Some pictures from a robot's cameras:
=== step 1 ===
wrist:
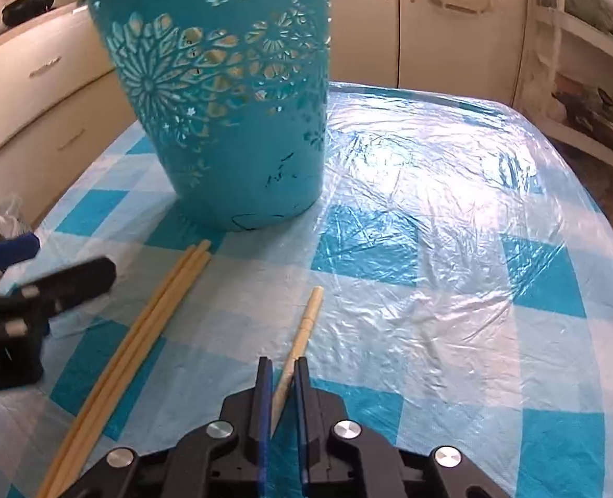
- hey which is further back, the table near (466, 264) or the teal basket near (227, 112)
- the table
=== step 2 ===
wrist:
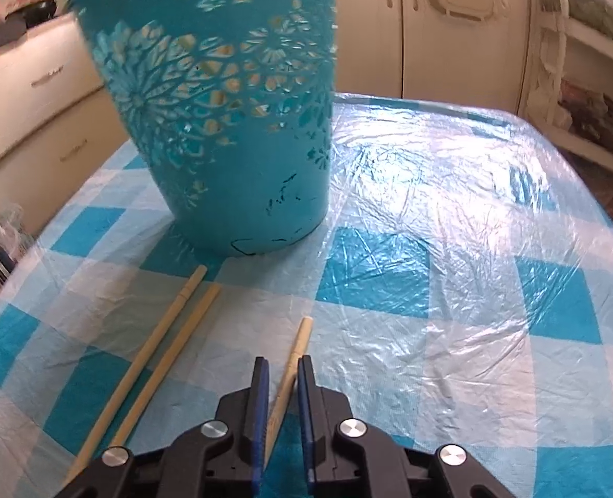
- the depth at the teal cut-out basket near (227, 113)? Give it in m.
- 0.115 m
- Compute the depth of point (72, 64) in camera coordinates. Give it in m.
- 0.793 m
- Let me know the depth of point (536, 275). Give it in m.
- 0.150 m
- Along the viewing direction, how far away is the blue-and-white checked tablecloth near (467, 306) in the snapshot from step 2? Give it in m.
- 0.141 m
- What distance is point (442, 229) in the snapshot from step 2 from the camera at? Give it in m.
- 0.181 m
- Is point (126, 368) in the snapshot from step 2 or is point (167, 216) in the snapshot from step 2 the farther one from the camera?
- point (167, 216) in the snapshot from step 2
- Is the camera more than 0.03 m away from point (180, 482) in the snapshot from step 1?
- yes
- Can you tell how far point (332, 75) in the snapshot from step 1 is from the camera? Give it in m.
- 0.931 m
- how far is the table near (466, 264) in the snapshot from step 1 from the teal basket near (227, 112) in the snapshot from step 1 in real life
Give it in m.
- 0.142 m
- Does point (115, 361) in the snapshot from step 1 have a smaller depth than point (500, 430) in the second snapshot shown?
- no
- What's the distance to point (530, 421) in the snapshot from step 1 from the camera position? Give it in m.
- 0.096 m
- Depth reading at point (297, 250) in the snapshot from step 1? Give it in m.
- 0.174 m
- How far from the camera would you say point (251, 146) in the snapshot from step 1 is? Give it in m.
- 0.147 m
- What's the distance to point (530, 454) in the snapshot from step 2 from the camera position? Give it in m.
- 0.084 m
